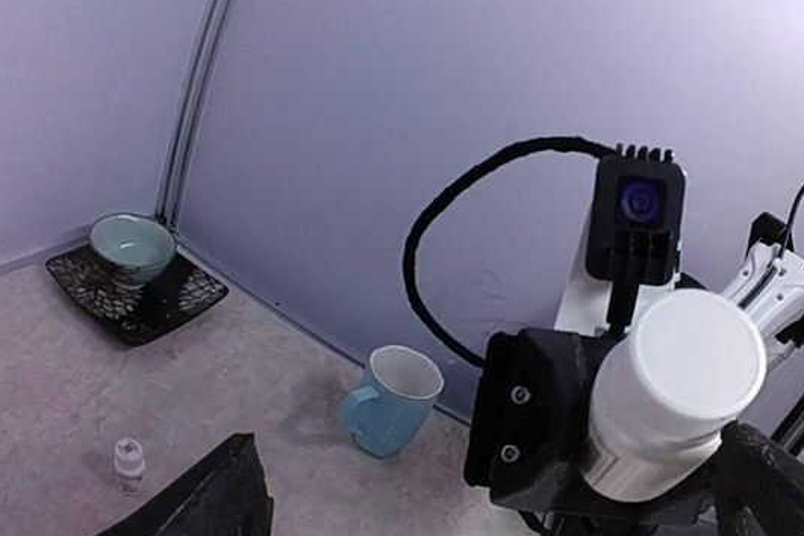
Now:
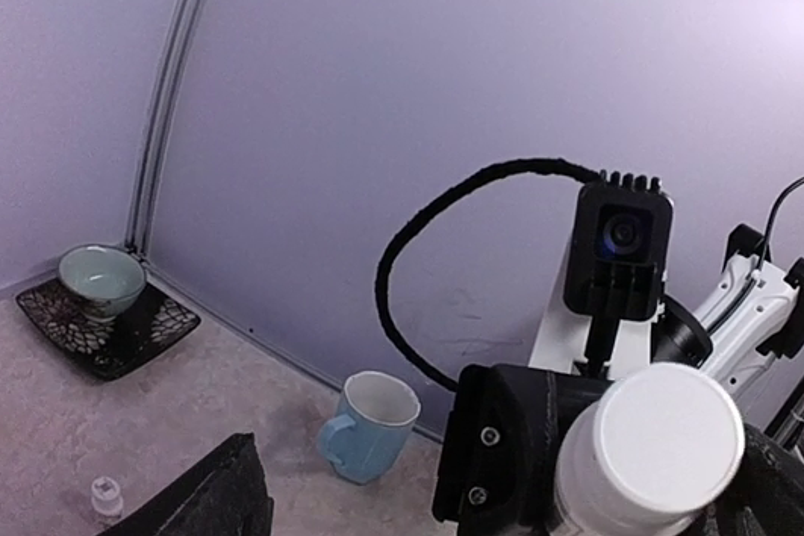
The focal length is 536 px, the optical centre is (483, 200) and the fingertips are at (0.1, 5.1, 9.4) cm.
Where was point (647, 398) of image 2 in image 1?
[676, 319]
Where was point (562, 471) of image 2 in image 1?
[597, 401]
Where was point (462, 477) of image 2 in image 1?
[493, 438]
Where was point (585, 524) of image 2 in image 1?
[621, 450]
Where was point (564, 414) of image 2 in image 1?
[592, 363]
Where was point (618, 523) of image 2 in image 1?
[653, 441]
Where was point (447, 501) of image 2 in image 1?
[478, 464]
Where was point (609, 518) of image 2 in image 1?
[645, 437]
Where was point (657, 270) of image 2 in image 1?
[673, 237]
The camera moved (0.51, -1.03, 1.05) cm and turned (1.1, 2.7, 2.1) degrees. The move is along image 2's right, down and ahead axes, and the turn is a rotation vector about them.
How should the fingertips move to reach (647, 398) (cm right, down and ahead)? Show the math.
Match in image 1: (676, 319)
Lens distortion: too large to triangulate
Depth by eye ~ 8.4 cm
Right of the camera ~ 2.8 cm
Down from the camera ~ 3.4 cm
From the fingertips = (right, down, depth) - fingertips = (2.8, 3.4, 8.4) - (0.1, 5.1, 9.4) = (2.7, -1.7, -1.0) cm
Would closing now pinch that exact spot? no
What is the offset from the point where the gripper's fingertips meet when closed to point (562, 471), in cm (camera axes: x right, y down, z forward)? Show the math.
Match in image 1: (597, 401)
Lens distortion: too large to triangulate
Depth by eye ~ 9.2 cm
Right of the camera ~ 1.5 cm
Down from the camera ~ 5.1 cm
From the fingertips = (right, down, depth) - fingertips = (1.5, 5.1, 9.2) - (0.1, 5.1, 9.4) = (1.4, 0.0, -0.2) cm
Would closing now pinch that exact spot? yes
